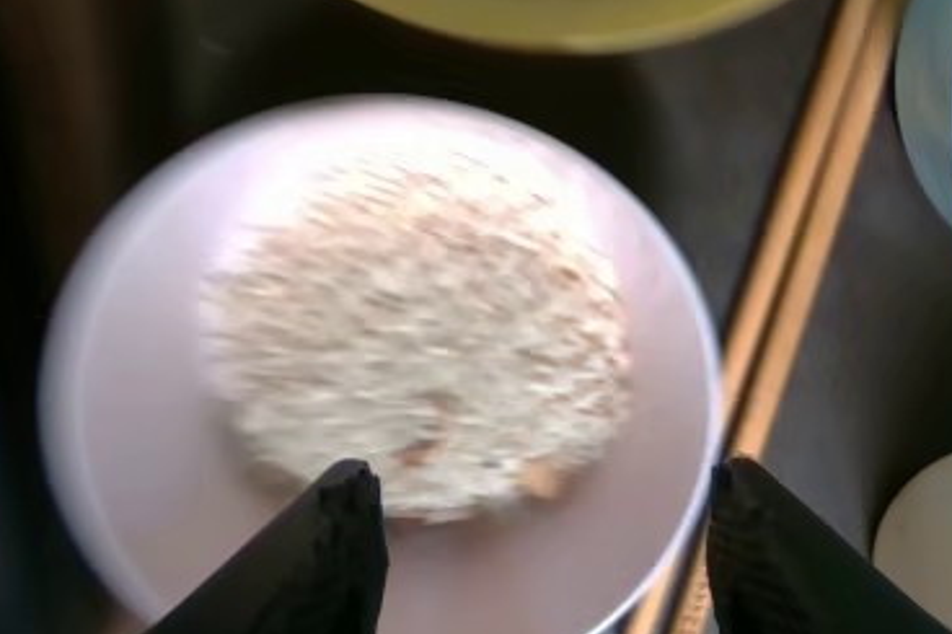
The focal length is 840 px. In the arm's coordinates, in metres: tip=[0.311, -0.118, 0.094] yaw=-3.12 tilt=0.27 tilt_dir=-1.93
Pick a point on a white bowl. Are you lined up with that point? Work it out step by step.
White bowl: pixel (510, 588)
Spot straight below the gripper: (488, 273)
Gap right in the picture ~ 0.004 m
Gap up in the picture ~ -0.070 m
Picture right, in the arm's axes = (cos(yaw), sin(yaw)) = (cos(-3.12), sin(-3.12)) = (-1.000, -0.022)
Picture up, in the arm's axes = (-sin(yaw), cos(yaw)) = (0.022, -1.000)
Move = gap right * picture right + gap up * picture up = 0.004 * (-1.000, -0.022) + (-0.070) * (0.022, -1.000) = (-0.006, 0.070) m
Target = tip + move = (0.311, -0.118) + (-0.006, 0.070) = (0.305, -0.048) m
Distance to move = sqrt((-0.006)**2 + 0.070**2) = 0.070 m
Lined up (within 0.02 m)? 0.070 >= 0.02, so no
